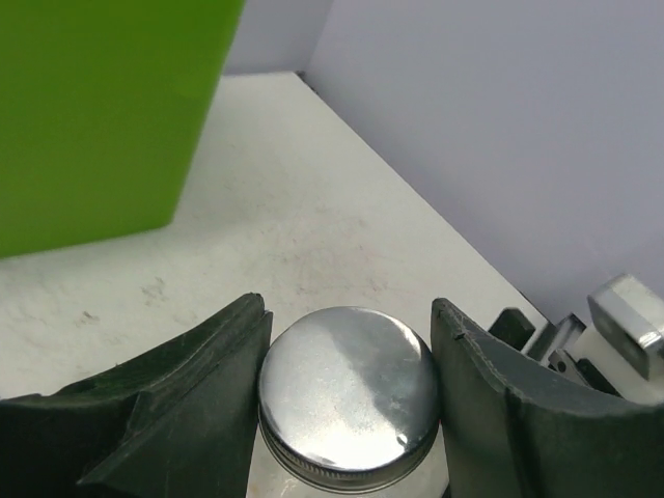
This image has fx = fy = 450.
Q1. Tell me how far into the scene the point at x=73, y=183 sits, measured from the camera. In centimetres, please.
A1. Approximately 42.8 cm.

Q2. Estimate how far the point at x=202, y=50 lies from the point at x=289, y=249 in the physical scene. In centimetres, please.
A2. Approximately 29.3 cm.

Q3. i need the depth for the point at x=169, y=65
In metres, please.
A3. Approximately 0.380 m.

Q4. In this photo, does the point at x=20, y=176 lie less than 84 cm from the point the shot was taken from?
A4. Yes.

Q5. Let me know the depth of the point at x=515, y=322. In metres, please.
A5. Approximately 0.271 m.

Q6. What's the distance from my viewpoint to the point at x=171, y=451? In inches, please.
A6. Approximately 3.0 in.

